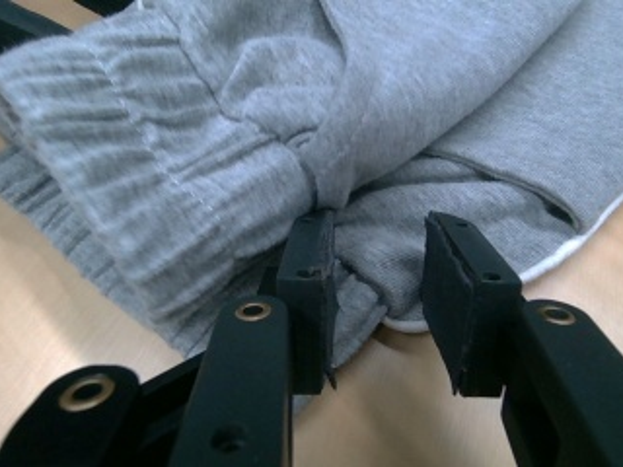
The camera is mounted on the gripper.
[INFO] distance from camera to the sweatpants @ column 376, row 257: 10.4 centimeters
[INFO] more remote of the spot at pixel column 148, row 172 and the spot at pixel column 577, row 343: the spot at pixel column 148, row 172
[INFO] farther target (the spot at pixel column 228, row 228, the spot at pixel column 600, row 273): the spot at pixel column 600, row 273
